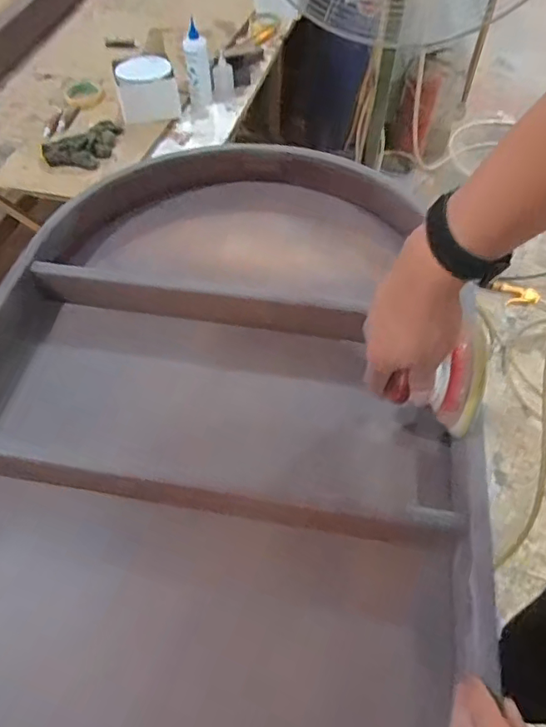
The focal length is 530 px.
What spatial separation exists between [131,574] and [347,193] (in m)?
0.636

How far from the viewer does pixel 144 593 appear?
0.550 m

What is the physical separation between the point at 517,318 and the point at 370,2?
3.763 ft

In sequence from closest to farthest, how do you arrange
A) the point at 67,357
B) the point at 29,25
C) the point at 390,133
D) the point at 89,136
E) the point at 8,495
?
1. the point at 8,495
2. the point at 67,357
3. the point at 89,136
4. the point at 29,25
5. the point at 390,133

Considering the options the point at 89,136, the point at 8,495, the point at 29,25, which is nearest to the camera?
the point at 8,495

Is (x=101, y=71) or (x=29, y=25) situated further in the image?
(x=29, y=25)

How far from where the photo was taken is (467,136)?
2464 mm

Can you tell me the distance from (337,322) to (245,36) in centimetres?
115.7

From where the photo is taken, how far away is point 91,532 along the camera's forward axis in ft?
1.839

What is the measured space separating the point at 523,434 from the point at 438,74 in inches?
56.30

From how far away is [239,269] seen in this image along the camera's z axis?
74.2 cm

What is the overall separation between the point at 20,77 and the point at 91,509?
1.221 metres

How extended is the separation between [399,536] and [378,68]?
1.310m

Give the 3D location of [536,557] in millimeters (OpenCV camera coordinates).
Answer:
(690, 509, 1386)

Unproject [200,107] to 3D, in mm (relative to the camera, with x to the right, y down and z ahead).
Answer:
(-173, -608, 1257)

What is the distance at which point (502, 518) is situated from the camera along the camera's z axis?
144.1 cm

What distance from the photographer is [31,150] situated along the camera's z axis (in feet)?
3.672

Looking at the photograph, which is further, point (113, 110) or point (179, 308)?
point (113, 110)

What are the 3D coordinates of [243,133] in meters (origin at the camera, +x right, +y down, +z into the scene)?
(-0.121, -0.946, 2.174)

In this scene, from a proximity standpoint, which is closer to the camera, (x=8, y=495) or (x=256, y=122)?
(x=8, y=495)

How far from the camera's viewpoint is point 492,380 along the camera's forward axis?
1.711 meters

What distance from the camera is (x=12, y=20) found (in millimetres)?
1423

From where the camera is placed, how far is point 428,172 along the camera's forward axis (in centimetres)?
221.0
